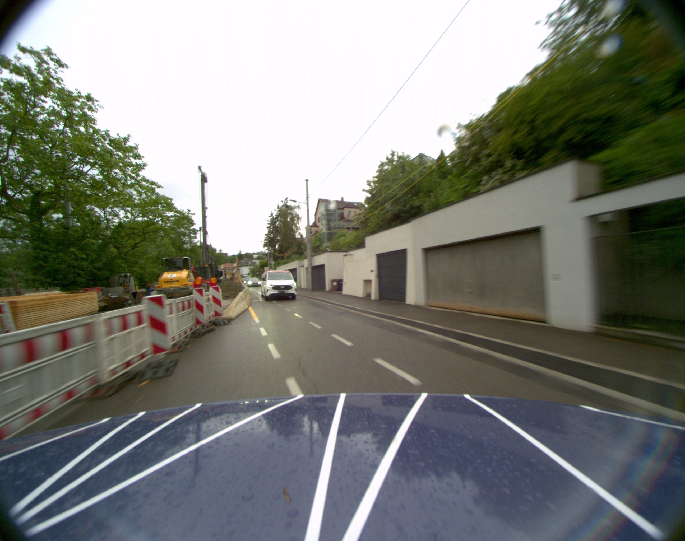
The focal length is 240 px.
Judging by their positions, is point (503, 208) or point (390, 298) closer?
point (503, 208)

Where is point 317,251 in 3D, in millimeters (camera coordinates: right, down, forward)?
(-4546, -3801, 42037)

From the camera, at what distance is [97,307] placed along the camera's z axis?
36.1ft

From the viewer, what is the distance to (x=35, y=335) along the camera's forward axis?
24.1 feet

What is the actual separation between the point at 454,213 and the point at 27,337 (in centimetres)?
1348

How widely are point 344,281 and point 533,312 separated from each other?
11.2 meters

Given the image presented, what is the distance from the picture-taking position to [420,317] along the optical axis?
314 inches

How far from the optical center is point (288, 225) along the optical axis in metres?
48.8

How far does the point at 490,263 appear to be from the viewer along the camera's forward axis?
6.79 metres

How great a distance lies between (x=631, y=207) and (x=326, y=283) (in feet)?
55.0

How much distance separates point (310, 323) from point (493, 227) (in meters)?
6.14

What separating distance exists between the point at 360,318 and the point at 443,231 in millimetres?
4161

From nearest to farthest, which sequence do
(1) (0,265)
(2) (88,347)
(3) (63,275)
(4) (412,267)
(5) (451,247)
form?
(2) (88,347) < (5) (451,247) < (4) (412,267) < (1) (0,265) < (3) (63,275)

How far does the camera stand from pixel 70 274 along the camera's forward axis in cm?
1420

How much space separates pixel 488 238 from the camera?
6.62 meters

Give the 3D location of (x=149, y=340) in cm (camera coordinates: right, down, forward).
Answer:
(-325, 112, 402)

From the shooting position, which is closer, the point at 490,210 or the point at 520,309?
the point at 520,309

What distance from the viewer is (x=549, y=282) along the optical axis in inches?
209

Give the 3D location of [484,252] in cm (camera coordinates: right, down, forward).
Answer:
(407, -61, 698)

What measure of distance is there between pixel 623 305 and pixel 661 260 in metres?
1.02

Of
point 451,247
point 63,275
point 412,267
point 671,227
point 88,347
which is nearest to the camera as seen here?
point 88,347

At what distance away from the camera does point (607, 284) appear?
5118 millimetres

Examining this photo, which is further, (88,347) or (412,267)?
(412,267)
